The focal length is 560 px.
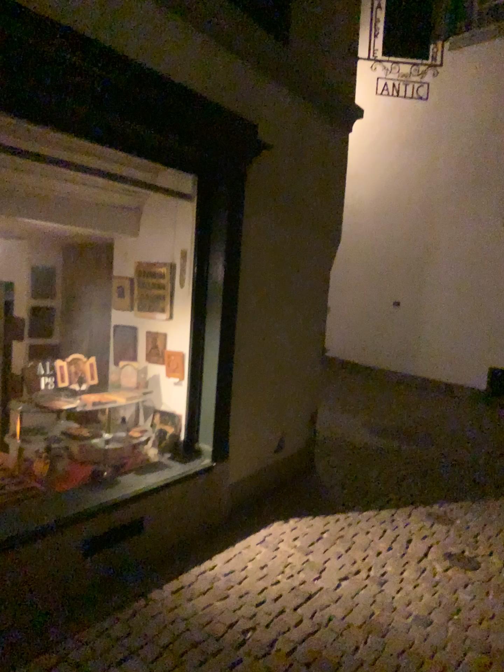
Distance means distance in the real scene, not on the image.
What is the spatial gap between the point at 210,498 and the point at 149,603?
0.96 metres

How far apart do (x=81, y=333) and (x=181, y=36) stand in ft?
8.32

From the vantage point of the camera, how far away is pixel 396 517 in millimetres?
3893

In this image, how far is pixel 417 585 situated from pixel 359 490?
125 cm

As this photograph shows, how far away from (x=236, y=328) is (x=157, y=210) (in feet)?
2.97

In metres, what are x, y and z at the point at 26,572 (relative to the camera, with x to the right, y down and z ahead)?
(-0.95, 1.04, 2.39)

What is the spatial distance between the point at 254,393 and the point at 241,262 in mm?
921

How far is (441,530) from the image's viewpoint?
3742 millimetres

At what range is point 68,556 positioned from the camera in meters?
2.56

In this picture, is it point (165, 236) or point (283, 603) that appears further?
point (165, 236)

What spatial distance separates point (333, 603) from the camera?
2.75m

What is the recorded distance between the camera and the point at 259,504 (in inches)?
154

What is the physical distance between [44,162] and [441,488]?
3561 mm

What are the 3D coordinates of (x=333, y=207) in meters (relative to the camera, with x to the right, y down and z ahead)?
(0.66, -0.97, 4.49)

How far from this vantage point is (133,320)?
12.1 feet

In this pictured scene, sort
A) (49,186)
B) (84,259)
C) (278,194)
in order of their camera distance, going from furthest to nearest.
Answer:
1. (84,259)
2. (278,194)
3. (49,186)

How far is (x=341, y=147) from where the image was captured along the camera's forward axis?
4.55 metres

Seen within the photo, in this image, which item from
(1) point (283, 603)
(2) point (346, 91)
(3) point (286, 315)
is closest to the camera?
(1) point (283, 603)

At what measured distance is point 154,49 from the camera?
109 inches

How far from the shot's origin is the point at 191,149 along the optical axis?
10.2 feet

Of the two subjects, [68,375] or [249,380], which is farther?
[249,380]

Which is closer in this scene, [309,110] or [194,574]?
[194,574]

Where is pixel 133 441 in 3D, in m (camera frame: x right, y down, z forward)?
(-0.73, 0.70, 3.51)
